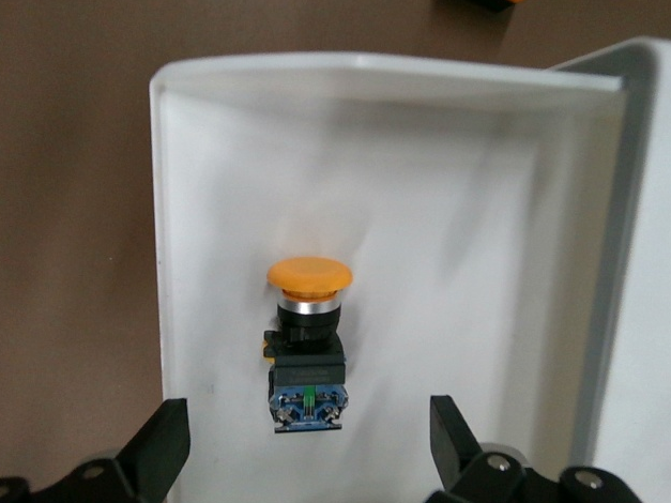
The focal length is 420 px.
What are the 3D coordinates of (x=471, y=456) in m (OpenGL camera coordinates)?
(0.037, -0.056, -0.112)

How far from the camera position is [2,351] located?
1.300ft

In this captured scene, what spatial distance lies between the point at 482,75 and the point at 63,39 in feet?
1.208

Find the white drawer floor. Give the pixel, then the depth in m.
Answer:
[453,210], 0.207 m

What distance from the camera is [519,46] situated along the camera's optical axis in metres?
0.419

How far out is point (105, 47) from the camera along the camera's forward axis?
356 mm

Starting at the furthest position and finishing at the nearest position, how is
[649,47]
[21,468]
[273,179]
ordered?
[21,468] → [273,179] → [649,47]

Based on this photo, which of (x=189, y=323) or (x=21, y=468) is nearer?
(x=189, y=323)

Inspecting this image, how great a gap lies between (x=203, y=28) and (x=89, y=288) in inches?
10.42

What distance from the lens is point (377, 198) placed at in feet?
0.658

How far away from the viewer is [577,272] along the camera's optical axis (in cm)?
18.3

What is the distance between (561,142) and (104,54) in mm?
368

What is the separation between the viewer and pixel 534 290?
211 mm

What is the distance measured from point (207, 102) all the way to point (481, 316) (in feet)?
0.564

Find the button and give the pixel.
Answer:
(308,338)

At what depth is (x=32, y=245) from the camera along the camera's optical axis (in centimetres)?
38.1

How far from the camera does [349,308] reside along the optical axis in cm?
21.2

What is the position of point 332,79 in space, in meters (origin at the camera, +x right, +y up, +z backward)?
(-0.001, 0.064, -0.154)

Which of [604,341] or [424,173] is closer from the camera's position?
[604,341]
